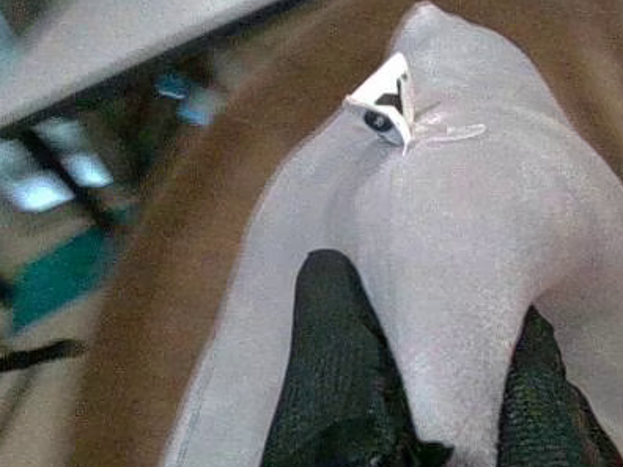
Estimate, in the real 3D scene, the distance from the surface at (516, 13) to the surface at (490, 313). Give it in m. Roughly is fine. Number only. 0.36
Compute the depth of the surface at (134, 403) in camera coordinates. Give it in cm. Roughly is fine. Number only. 34
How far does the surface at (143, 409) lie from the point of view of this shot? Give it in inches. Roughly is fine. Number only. 13
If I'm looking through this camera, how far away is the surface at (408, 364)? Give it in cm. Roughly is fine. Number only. 6
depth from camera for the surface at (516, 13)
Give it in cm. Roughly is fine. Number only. 38
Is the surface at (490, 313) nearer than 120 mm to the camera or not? yes
